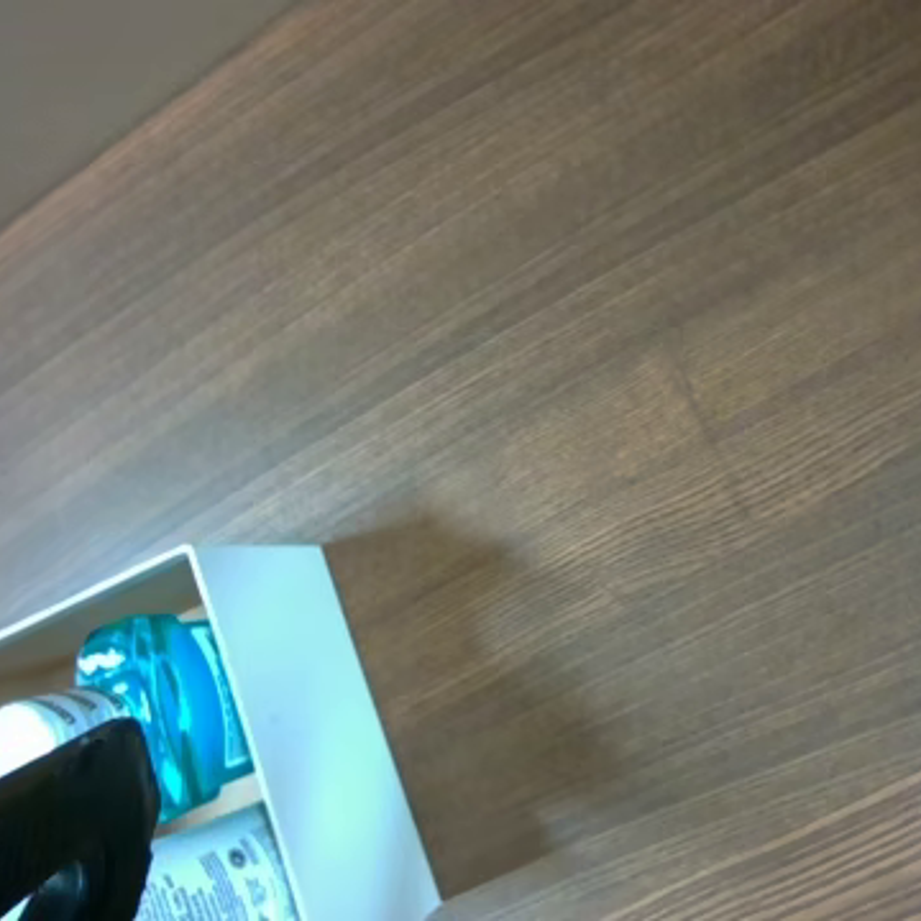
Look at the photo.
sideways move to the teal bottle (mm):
left by 157
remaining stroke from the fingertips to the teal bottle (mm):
171
